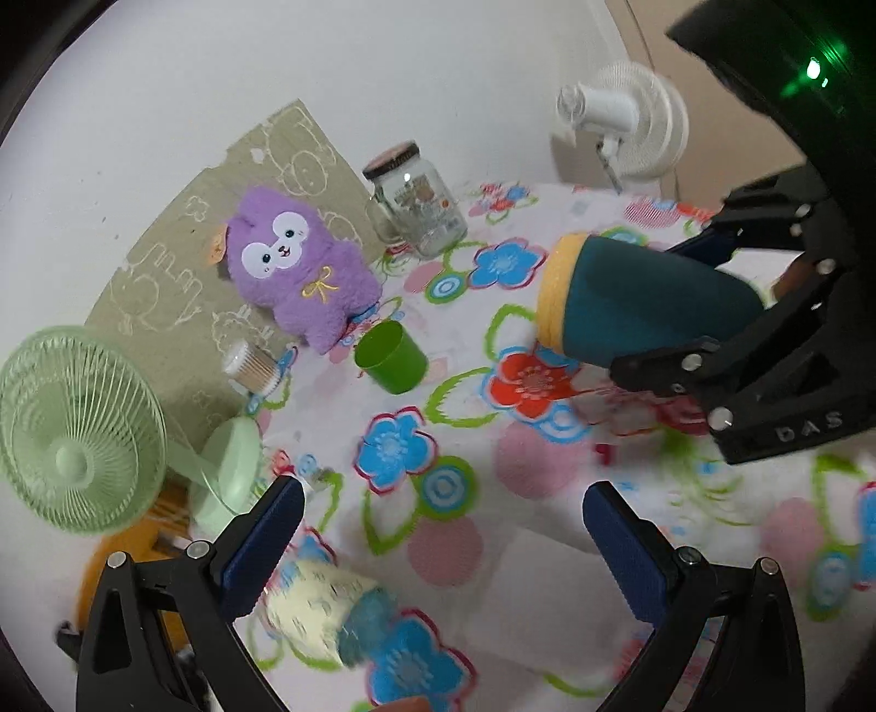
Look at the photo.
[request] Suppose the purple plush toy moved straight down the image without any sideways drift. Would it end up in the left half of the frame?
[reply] yes
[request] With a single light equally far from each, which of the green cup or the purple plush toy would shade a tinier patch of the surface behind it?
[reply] the green cup
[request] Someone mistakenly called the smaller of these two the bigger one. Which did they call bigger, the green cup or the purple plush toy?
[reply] the green cup
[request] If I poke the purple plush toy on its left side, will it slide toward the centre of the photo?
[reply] yes
